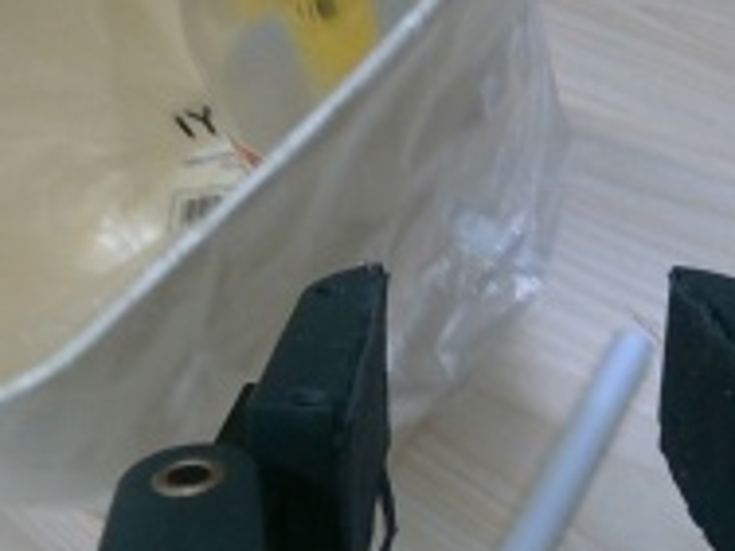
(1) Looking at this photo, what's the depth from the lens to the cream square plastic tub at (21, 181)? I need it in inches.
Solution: It's roughly 11.1 in from the lens.
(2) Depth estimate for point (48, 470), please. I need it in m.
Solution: Looks like 0.138 m.
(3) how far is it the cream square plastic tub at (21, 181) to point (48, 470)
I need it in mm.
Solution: ~168 mm
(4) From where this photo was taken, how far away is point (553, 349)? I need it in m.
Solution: Its depth is about 0.267 m.
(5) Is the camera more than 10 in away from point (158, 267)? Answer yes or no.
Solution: No
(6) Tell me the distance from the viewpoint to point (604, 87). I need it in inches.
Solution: About 12.7 in from the camera.
